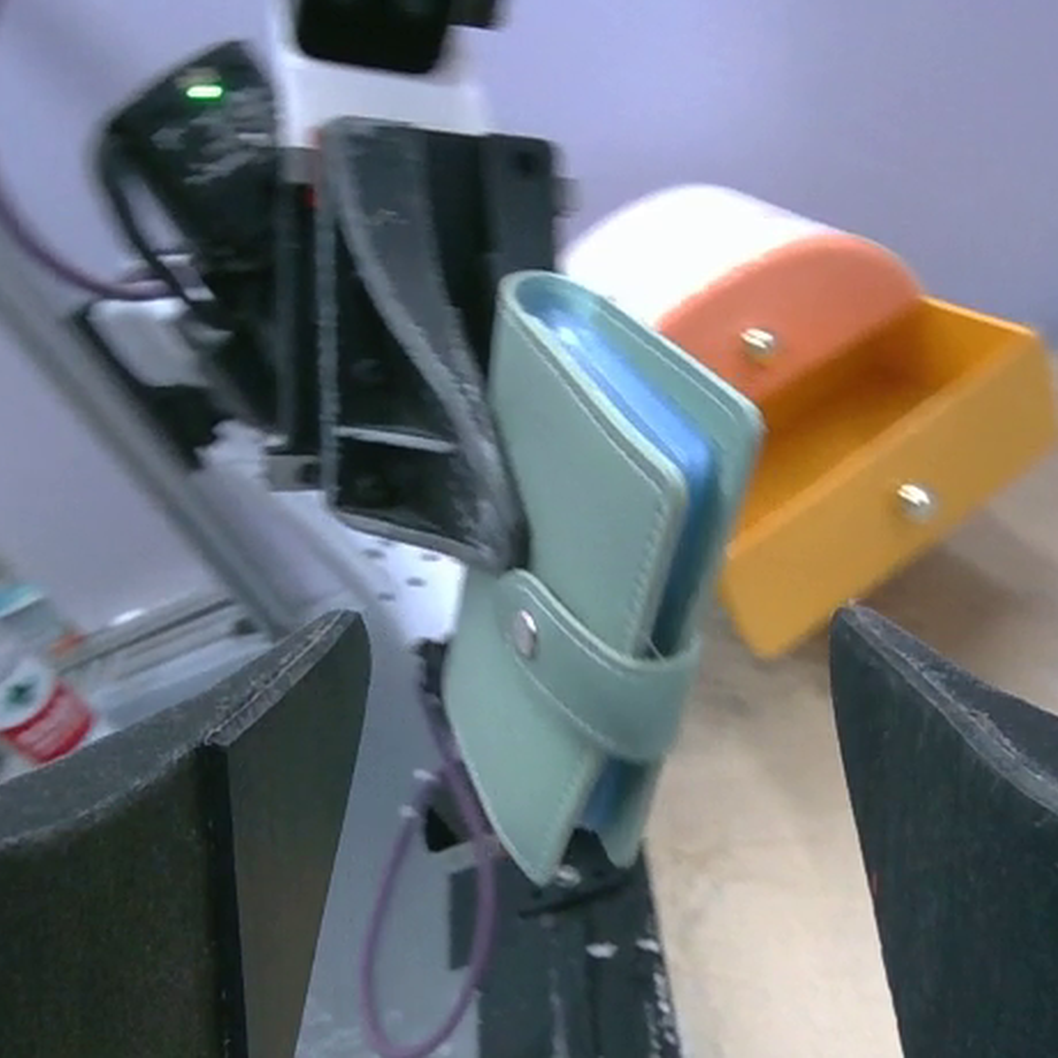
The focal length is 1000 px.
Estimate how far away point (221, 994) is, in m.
0.093
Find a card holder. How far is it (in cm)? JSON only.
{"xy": [564, 691], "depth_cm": 19.0}
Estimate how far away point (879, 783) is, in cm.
12.4
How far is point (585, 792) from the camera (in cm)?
19.6
